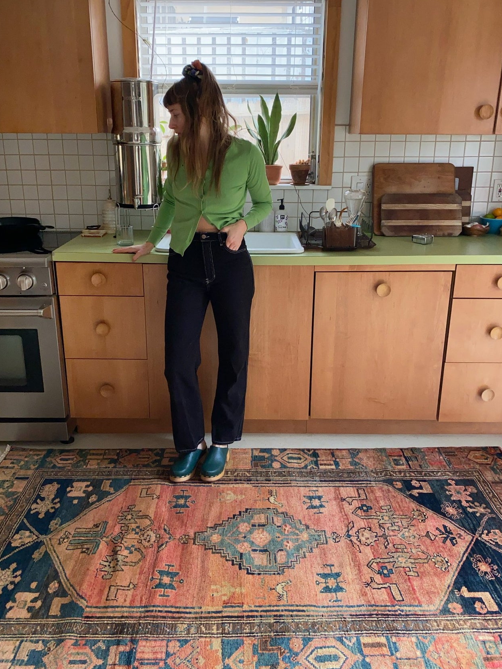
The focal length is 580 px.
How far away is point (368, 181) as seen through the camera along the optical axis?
2.84 metres

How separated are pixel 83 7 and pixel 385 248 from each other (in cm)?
156

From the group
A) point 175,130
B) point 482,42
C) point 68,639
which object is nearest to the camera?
point 68,639

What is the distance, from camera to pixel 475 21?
7.72 feet

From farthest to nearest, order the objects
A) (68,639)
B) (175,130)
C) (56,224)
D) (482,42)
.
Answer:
1. (56,224)
2. (482,42)
3. (175,130)
4. (68,639)

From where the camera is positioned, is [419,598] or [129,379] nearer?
[419,598]

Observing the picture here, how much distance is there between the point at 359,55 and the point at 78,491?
214cm

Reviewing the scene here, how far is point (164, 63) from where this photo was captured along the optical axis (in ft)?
8.82

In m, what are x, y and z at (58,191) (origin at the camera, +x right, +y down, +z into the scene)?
(-0.93, -0.69, 2.80)

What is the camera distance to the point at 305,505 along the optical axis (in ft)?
7.13

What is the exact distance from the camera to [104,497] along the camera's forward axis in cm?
221

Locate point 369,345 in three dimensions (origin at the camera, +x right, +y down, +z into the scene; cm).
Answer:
(50, 5, 248)

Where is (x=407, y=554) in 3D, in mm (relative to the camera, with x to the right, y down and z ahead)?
(515, 724, 1936)

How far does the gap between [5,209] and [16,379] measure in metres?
0.88

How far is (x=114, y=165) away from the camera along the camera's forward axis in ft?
8.95

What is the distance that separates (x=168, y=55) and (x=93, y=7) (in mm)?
408

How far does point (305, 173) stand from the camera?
110 inches

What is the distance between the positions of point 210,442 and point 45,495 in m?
0.74

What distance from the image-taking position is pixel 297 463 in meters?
2.45

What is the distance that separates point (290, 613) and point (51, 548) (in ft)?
2.69

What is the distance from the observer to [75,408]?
8.46ft

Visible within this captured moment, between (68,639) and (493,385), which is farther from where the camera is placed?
(493,385)
